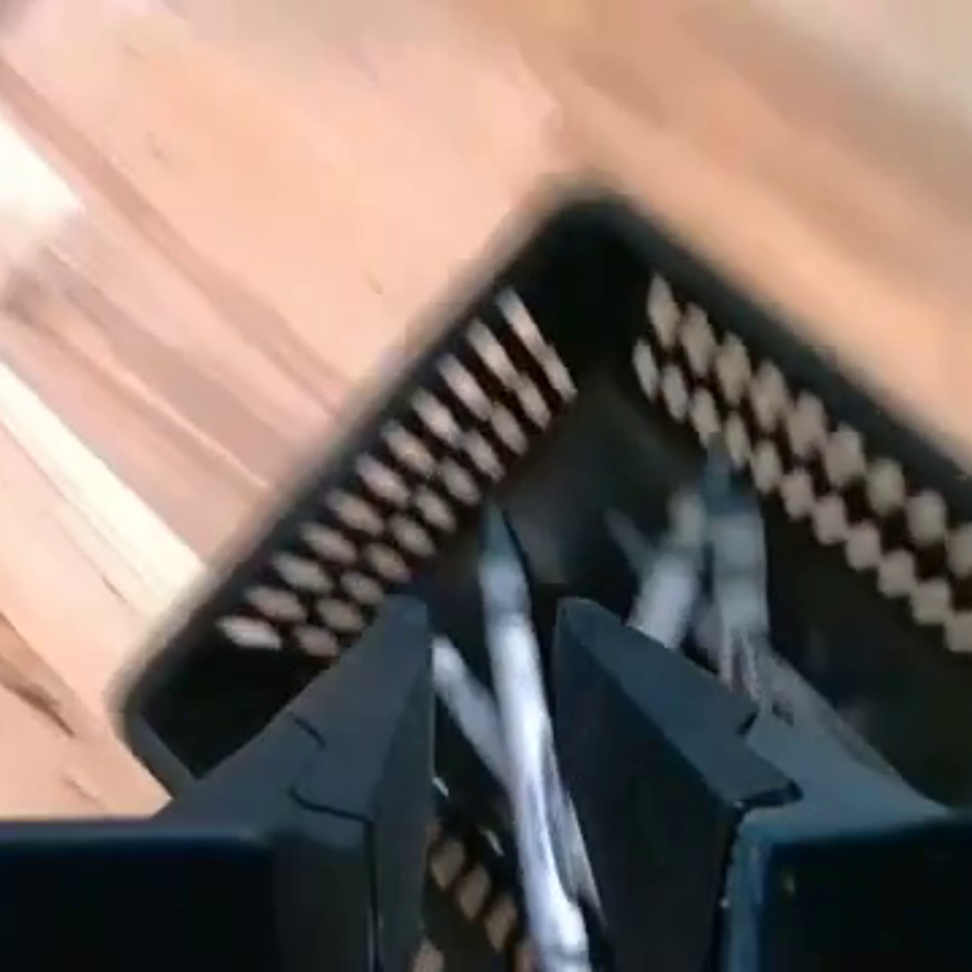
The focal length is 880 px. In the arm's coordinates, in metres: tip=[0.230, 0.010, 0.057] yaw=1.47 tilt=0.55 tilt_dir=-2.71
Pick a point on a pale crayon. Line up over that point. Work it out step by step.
Pale crayon: pixel (519, 730)
Where the gripper would land: (578, 614)
Offset right in the picture ≈ -0.008 m
Offset up in the picture ≈ -0.020 m
Picture right, in the arm's axes = (cos(yaw), sin(yaw)) = (cos(1.47), sin(1.47)) = (0.101, 0.995)
Picture up, in the arm's axes = (-sin(yaw), cos(yaw)) = (-0.995, 0.101)
Move = offset right × picture right + offset up × picture up = -0.008 × (0.101, 0.995) + (-0.020) × (-0.995, 0.101) = (0.019, -0.010) m
Goal = tip + move = (0.230, 0.010) + (0.019, -0.010) = (0.249, 0.000) m
Length of the move = √(0.019² + (-0.010)²) = 0.021 m
Lined up to begin with (within 0.02 m)? 0.021 ≥ 0.02, so no
